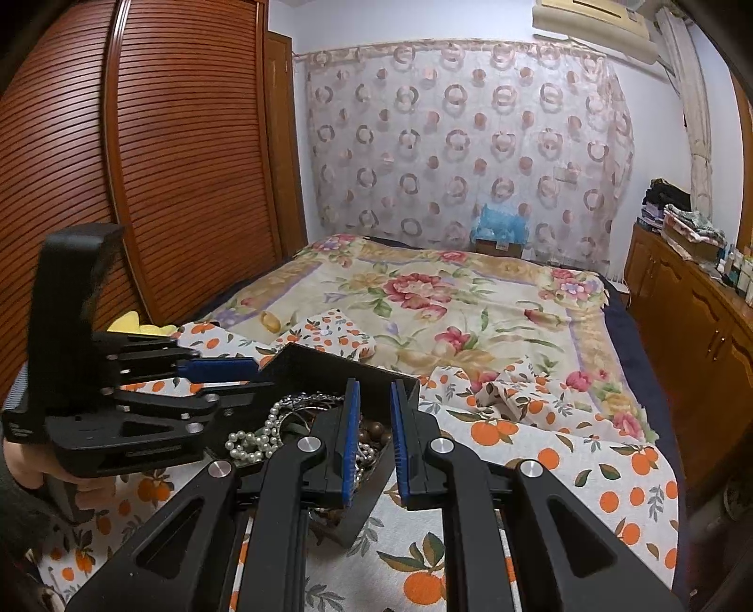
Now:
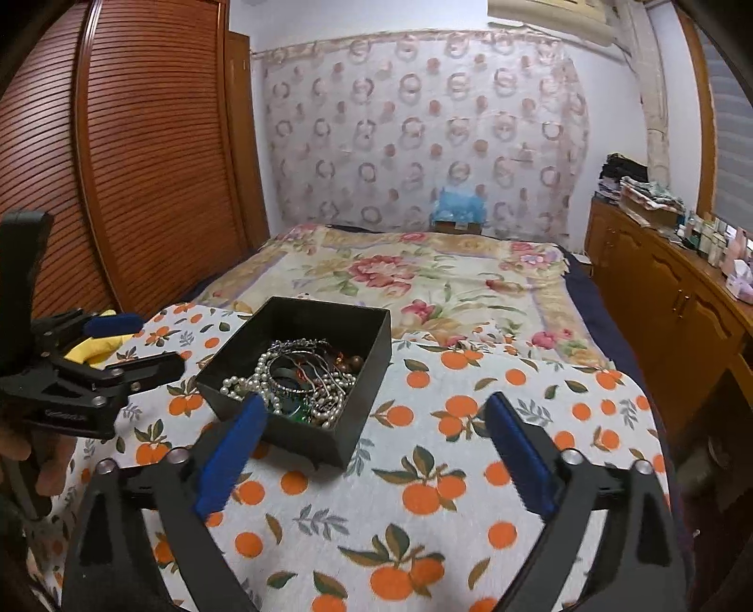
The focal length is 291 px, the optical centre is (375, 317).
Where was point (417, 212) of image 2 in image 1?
[458, 227]
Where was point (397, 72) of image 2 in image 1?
[442, 82]
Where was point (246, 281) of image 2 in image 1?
[277, 291]
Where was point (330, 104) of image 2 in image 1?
[373, 111]
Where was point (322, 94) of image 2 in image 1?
[365, 100]
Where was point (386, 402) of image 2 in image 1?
hidden
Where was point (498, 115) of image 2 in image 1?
[543, 132]
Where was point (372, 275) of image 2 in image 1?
[407, 295]
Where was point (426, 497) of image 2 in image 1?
[428, 588]
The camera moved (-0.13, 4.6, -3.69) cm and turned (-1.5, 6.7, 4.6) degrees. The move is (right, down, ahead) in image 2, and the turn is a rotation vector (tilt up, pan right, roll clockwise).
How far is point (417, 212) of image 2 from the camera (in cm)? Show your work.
Same point in image 1: (458, 227)
Lens distortion: small
Corrected for the turn = (458, 227) rotated by (1.5, -6.7, -4.6) degrees = (415, 216)
Disparity in y = 216 - 212 = 4 px, too small to triangulate
Depth ~ 196.1 cm
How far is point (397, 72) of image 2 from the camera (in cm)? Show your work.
Same point in image 1: (442, 82)
Lens distortion: too large to triangulate
Depth ~ 140.6 cm
